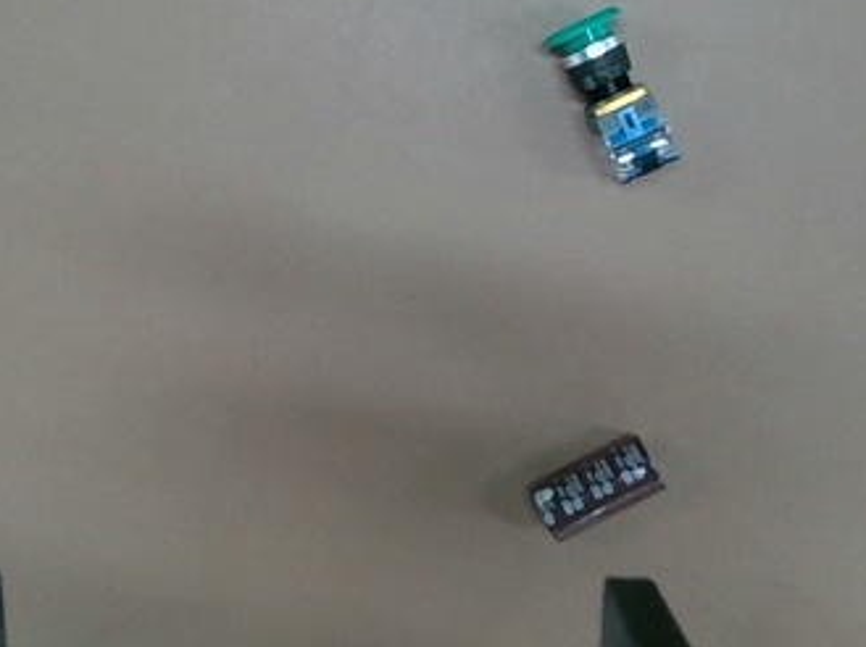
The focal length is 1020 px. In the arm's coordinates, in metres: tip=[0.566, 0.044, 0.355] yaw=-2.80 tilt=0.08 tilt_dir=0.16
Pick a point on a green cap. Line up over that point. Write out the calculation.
Green cap: pixel (593, 30)
Spot straight below the gripper: (408, 278)
Offset right in the picture ≈ 0.088 m
Offset up in the picture ≈ 0.120 m
Picture right, in the arm's axes = (cos(yaw), sin(yaw)) = (cos(-2.80), sin(-2.80)) = (-0.942, -0.335)
Picture up, in the arm's axes = (-sin(yaw), cos(yaw)) = (0.335, -0.942)
Move = offset right × picture right + offset up × picture up = 0.088 × (-0.942, -0.335) + 0.120 × (0.335, -0.942) = (-0.043, -0.143) m
New position = tip + move = (0.566, 0.044) + (-0.043, -0.143) = (0.523, -0.099) m
Distance to move = √((-0.043)² + (-0.143)²) = 0.149 m
Already lined up (within 0.02 m)? 0.149 ≥ 0.02, so no
